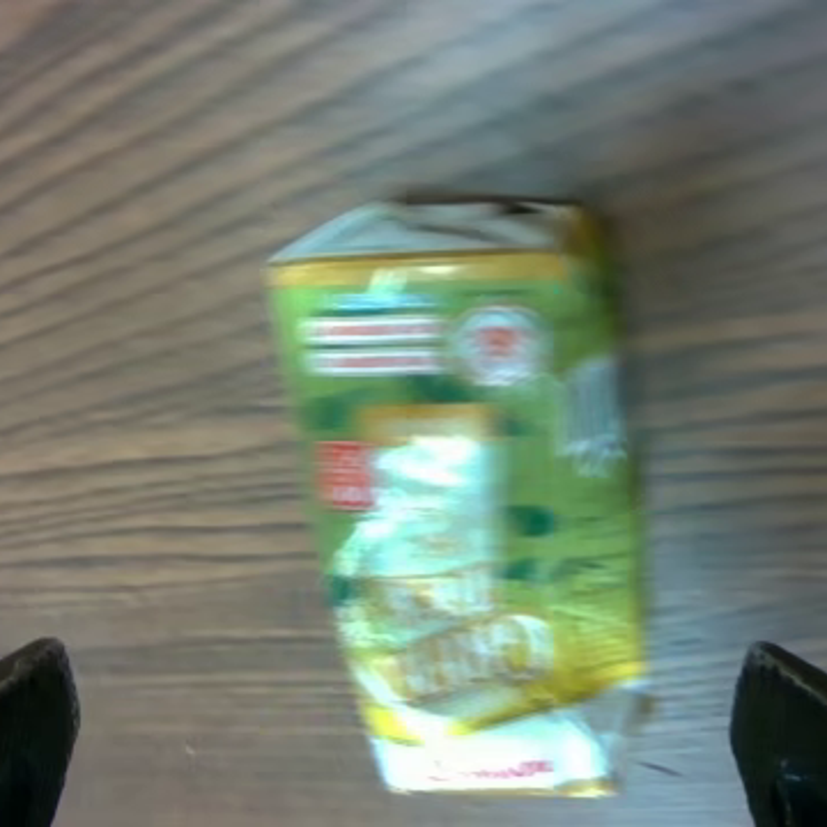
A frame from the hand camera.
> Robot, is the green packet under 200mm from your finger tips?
yes
